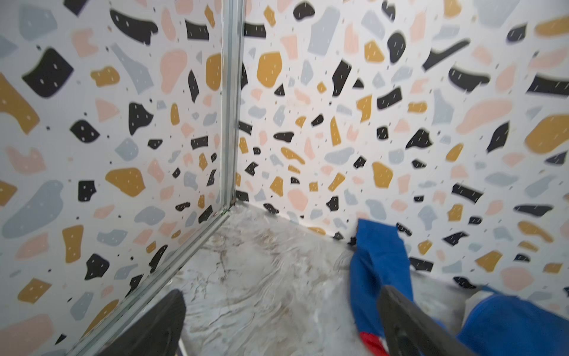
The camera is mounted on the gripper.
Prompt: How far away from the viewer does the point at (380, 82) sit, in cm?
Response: 36.8 cm

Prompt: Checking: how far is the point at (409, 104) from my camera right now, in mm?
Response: 367 mm

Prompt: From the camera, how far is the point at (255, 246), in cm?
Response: 44.6 cm

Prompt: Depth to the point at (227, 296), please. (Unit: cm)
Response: 34.8 cm

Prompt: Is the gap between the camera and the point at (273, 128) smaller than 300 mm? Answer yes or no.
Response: No

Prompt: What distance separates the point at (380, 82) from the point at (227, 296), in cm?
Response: 45.4 cm

